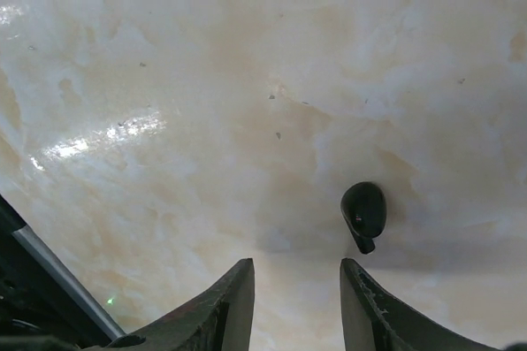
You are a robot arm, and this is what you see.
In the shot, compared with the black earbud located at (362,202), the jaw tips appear lower.
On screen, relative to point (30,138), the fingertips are lower.
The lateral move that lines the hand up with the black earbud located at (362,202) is 2.2cm to the right.
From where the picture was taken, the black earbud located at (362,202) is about 12.6cm away.
